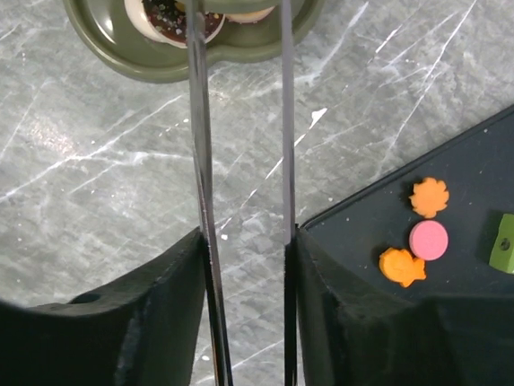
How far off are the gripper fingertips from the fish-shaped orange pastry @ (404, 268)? 296 millimetres
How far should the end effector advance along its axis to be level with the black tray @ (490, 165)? 199 millimetres
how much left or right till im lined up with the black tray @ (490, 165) 264 millimetres to the right
